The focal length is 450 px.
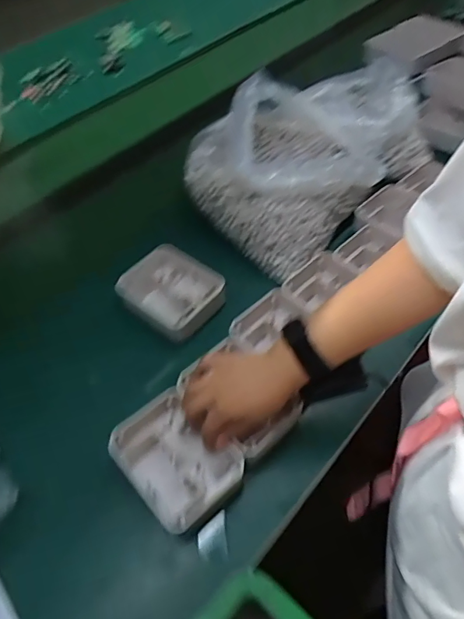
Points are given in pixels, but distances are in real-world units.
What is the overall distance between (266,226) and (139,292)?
204 millimetres

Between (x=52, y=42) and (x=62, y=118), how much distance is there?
268mm

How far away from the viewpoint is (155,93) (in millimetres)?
1098

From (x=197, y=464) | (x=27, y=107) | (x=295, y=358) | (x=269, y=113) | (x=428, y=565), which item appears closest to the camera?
(x=428, y=565)

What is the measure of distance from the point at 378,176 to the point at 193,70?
26.93 inches

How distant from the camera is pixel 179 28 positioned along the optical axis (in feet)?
3.805

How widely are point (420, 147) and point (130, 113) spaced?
66.0 cm

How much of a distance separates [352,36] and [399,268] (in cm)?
99.4

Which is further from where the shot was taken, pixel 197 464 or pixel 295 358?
pixel 197 464

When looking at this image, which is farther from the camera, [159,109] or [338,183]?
[159,109]

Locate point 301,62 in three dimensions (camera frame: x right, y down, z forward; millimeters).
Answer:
(166, -592, 1082)

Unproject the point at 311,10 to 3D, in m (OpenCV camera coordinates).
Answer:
(0.244, -0.917, 1.385)

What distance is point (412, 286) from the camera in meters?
0.407

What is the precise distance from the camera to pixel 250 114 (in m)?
0.687

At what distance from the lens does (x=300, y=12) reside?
1351 millimetres

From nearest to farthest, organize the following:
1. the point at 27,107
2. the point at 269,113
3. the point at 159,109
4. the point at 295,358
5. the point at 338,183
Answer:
1. the point at 295,358
2. the point at 338,183
3. the point at 269,113
4. the point at 27,107
5. the point at 159,109

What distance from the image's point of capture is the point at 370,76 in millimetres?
857

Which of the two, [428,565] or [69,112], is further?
[69,112]

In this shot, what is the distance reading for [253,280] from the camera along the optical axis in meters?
0.673

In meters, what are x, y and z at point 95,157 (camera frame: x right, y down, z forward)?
(-0.312, -0.346, 1.029)

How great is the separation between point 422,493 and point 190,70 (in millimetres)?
1118

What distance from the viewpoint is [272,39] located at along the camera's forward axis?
1.329 metres

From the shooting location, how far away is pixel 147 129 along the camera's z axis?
45.04 inches
